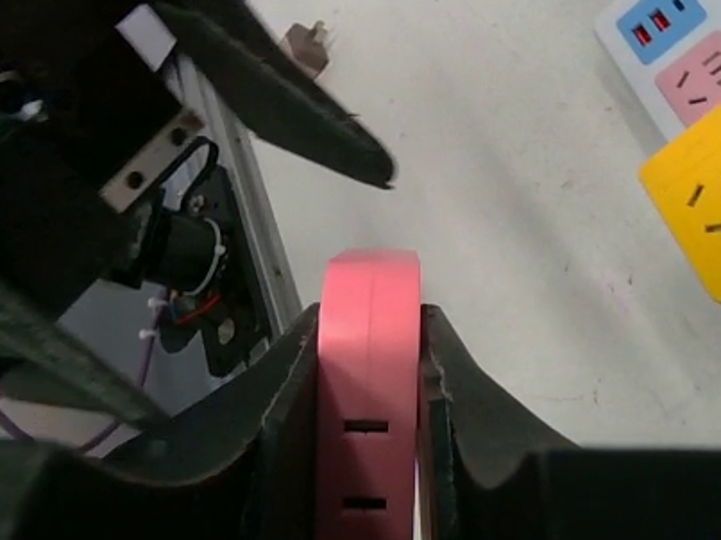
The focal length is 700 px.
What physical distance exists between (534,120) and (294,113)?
0.786ft

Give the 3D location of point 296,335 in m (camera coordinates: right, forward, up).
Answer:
(-0.011, 0.121, -0.011)

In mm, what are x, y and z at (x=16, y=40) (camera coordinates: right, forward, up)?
(-90, 187, 61)

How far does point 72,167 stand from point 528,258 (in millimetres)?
238

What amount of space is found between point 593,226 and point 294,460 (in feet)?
0.973

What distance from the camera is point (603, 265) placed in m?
0.336

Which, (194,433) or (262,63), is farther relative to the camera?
(262,63)

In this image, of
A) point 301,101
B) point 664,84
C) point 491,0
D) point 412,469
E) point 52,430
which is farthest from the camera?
point 52,430

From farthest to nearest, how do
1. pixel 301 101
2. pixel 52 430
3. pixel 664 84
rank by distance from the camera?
pixel 52 430
pixel 664 84
pixel 301 101

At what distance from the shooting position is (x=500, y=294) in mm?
379

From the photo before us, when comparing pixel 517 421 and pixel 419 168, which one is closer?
pixel 517 421

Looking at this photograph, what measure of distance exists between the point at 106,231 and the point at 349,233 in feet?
0.924

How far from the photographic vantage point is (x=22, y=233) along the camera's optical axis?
202 millimetres

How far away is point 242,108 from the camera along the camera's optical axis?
8.19 inches

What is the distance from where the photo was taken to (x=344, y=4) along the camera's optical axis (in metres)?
0.575

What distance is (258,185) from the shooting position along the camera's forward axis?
1.969 ft

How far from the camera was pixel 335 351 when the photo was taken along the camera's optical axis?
11.4 centimetres

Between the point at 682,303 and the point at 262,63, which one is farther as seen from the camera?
the point at 682,303

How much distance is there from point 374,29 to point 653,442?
1.213ft

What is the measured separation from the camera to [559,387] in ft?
1.110

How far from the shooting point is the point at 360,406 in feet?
0.361

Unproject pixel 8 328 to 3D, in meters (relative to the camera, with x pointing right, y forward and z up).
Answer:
(-0.077, 0.158, -0.013)

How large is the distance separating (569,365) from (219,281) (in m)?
0.328
